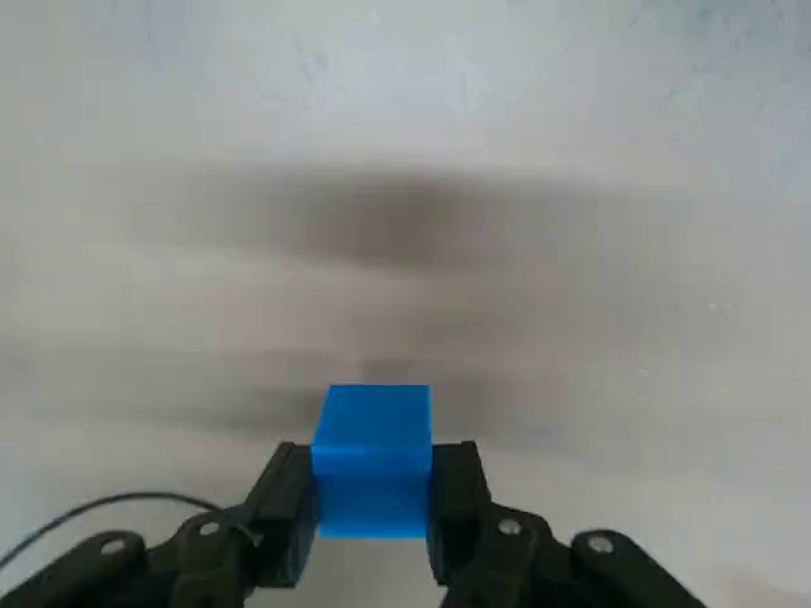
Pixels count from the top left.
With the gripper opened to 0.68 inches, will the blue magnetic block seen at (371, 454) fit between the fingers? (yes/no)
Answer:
No.
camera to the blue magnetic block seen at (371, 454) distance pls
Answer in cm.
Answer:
Around 12.1 centimeters.
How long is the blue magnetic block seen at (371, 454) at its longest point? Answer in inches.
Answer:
Around 1.7 inches.
